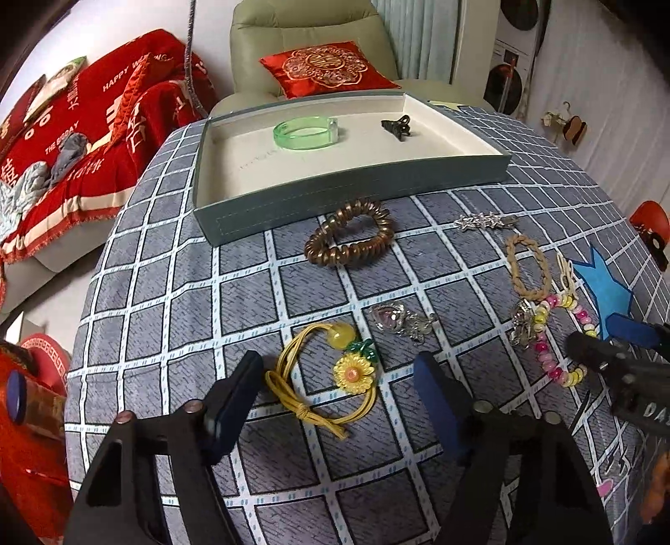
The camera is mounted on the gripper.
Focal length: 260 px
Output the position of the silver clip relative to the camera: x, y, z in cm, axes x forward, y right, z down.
[17.9, 11.9, -5.2]
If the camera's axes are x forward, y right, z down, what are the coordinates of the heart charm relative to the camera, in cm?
[13.0, 3.1, 1.8]
